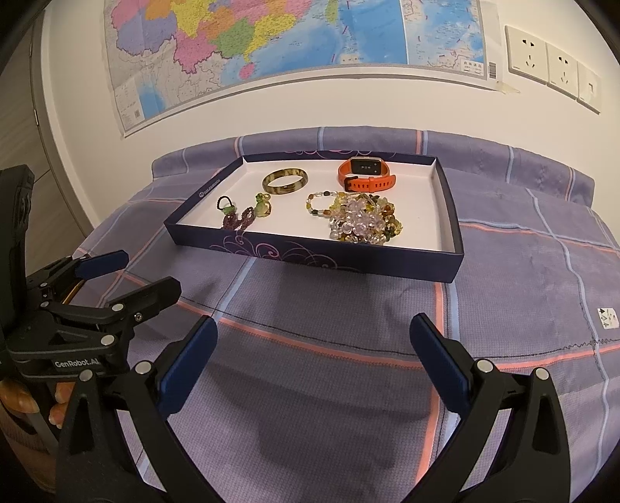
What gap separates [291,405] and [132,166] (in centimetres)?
85.7

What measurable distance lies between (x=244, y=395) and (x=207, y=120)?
519 millimetres

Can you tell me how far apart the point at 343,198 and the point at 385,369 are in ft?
0.600

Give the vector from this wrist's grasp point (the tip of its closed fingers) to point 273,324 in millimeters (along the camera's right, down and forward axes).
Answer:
(-29, 17, 34)

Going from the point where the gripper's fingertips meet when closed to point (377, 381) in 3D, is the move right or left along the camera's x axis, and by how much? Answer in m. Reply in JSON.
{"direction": "right", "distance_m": 0.037}

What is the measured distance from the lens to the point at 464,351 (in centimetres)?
6.8

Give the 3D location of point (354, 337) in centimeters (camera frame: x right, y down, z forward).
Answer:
(2.7, 5.8, 14.7)

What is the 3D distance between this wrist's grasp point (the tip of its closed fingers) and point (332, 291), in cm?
5.1

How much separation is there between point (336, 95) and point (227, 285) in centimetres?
34.0

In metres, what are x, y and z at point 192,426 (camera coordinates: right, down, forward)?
(-0.077, 0.114, 0.105)

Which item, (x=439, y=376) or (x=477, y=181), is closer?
(x=439, y=376)

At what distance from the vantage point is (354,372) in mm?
129

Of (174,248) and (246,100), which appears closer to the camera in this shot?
(174,248)

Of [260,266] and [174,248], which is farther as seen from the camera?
[174,248]

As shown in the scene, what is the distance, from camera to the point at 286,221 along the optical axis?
0.827ft

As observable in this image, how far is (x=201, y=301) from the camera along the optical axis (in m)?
0.186

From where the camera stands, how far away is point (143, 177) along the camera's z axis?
2.021ft

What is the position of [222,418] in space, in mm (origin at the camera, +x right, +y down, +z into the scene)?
(-56, 104, 111)

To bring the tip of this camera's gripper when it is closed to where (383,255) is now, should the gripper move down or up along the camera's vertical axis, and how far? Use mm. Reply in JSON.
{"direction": "up", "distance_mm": 32}

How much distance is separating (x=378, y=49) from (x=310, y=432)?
45.0 cm

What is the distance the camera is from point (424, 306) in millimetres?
154

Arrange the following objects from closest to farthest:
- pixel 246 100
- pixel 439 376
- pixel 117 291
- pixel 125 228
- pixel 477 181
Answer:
pixel 439 376
pixel 117 291
pixel 477 181
pixel 125 228
pixel 246 100

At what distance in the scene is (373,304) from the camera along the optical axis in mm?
164

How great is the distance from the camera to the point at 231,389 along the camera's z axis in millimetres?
127

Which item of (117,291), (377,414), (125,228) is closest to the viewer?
(377,414)

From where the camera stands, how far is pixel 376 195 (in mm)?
241

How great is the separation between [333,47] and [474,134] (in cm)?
27.1
